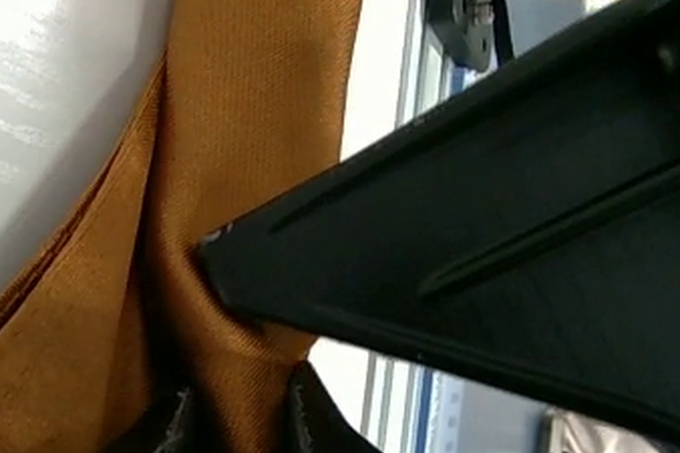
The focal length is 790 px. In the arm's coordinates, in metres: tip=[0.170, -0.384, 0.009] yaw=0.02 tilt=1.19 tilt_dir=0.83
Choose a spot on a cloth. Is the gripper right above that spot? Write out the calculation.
Cloth: at (238, 117)
Where the gripper would land: (233, 376)
Offset right in the picture: about -0.008 m
Offset up in the picture: about 0.047 m
Picture right, in the arm's axes = (cos(yaw), sin(yaw)) = (cos(0.02), sin(0.02)) = (1.000, 0.020)
Picture up, in the arm's axes = (-sin(yaw), cos(yaw)) = (-0.020, 1.000)
Move = offset right * picture right + offset up * picture up = -0.008 * (1.000, 0.020) + 0.047 * (-0.020, 1.000) = (-0.009, 0.047) m
Goal = tip + move = (0.170, -0.384) + (-0.009, 0.047) = (0.161, -0.337) m
Distance to move = sqrt((-0.009)^2 + 0.047^2) = 0.048 m
Lined up (within 0.02 m)? 0.048 >= 0.02, so no
